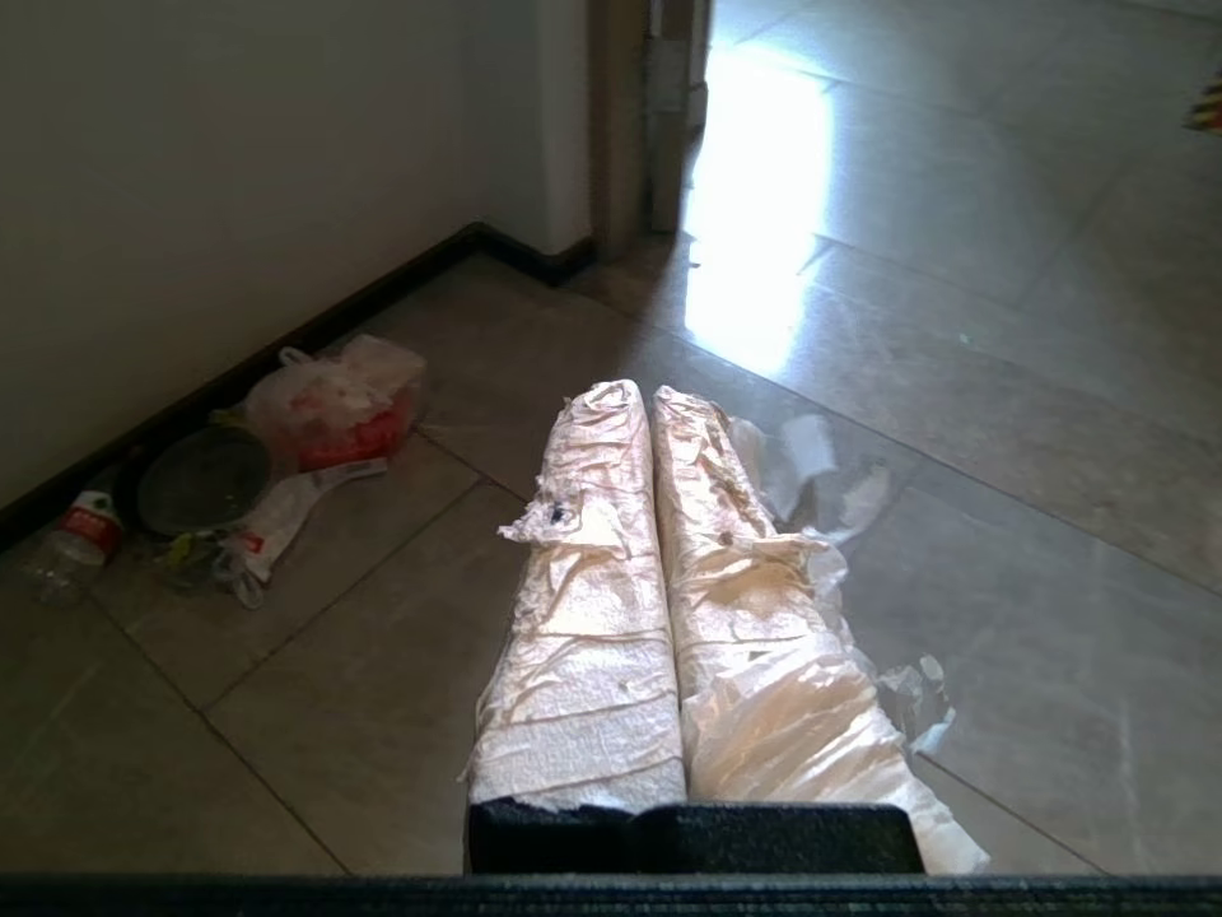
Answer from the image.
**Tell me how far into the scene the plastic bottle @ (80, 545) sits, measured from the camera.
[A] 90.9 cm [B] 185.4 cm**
[A]

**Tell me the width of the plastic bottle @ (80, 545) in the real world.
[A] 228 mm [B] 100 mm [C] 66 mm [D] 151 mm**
[C]

